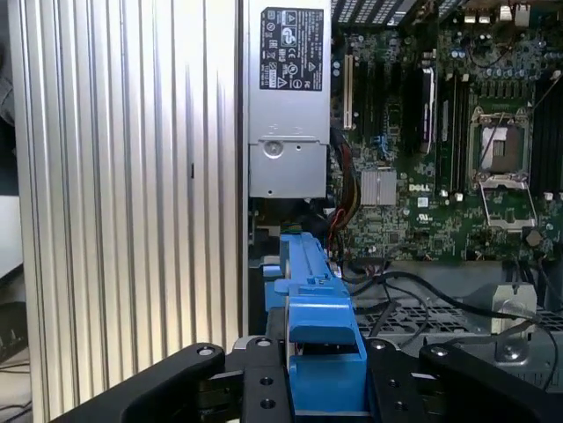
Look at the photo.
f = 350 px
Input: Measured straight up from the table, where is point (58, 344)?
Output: It's 0 cm up.
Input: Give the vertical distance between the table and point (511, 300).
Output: Its height is 11 cm.
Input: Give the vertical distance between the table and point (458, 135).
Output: Its height is 3 cm.
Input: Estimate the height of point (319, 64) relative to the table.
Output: Its height is 17 cm.
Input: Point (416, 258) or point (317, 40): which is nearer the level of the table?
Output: It's point (416, 258).
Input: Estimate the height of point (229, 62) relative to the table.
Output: It's 0 cm up.
